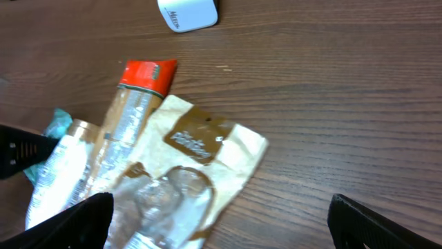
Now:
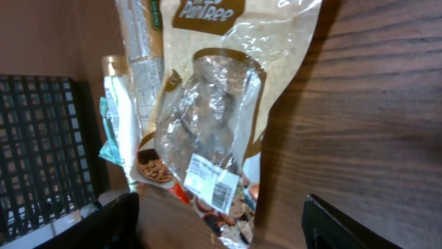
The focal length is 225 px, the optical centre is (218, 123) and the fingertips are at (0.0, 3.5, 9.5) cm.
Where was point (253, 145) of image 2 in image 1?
[198, 232]
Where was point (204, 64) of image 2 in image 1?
[180, 174]
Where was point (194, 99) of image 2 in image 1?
[157, 191]
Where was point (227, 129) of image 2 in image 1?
[170, 218]
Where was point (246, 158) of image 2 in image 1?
[187, 240]
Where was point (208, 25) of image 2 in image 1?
[192, 155]
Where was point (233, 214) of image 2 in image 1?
out of view
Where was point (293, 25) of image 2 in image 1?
[238, 176]
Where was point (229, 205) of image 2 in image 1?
out of view
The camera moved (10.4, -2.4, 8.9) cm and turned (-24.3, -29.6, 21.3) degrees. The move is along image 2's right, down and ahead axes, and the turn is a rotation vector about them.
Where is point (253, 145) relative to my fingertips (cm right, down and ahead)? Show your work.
In image 1: (198, 232)
Lens distortion: small
Without the rotation = (198, 232) rotated by (24.3, 29.6, -21.3) degrees = (341, 113)
Parallax in x = 341 − 253 = 88 px
Pixels from centre = 341 − 218 = 123 px
Depth = (focal length × move right − pixels from centre × move ahead) ÷ parallax = (225 × 10.4 − 123 × 8.9) ÷ 88 = (2340 − 1094.7) ÷ 88 = 1245.3 ÷ 88 = 14.2 cm
Right of the camera = (x − centre x) × depth ÷ focal length = (253 − 218) × 14.2 ÷ 225 = 2.2 cm
Down from the camera = (y − centre y) × depth ÷ focal length = (145 − 123) × 14.2 ÷ 225 = 1.4 cm
From the fingertips = (right, down, depth) − fingertips = (2.2, 1.4, 14.2) − (0.0, 3.5, 9.5) = (2.2, -2.1, 4.7) cm
Between the fingers? no
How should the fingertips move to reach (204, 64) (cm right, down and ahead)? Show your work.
In image 1: (180, 174)
Lens distortion: small
Without the rotation = (180, 174) rotated by (24.3, 29.6, -21.3) degrees = (303, 65)
Parallax in x = 303 − 204 = 99 px
Pixels from centre = 303 − 218 = 85 px
Depth = (focal length × move right − pixels from centre × move ahead) ÷ parallax = (225 × 10.4 − 85 × 8.9) ÷ 99 = (2340 − 756.5) ÷ 99 = 1583.5 ÷ 99 = 16.0 cm
Right of the camera = (x − centre x) × depth ÷ focal length = (204 − 218) × 16.0 ÷ 225 = -1.0 cm
Down from the camera = (y − centre y) × depth ÷ focal length = (64 − 123) × 16.0 ÷ 225 = -4.2 cm
From the fingertips = (right, down, depth) − fingertips = (-1.0, -4.2, 16.0) − (0.0, 3.5, 9.5) = (-1.0, -7.7, 6.5) cm
Between the fingers? no
